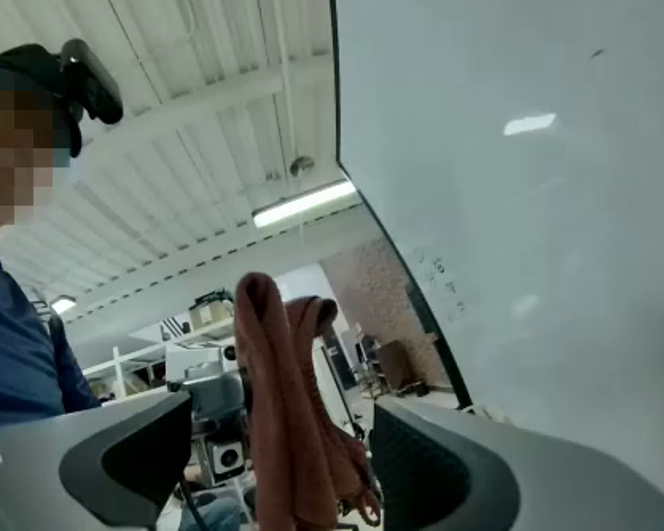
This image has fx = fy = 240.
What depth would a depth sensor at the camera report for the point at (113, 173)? 1.34 m
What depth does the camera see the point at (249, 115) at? 1.63 m
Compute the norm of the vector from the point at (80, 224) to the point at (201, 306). 1.41 m
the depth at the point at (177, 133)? 1.44 m
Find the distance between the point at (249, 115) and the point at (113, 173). 1.15 m
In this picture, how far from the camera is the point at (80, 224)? 1.42 m
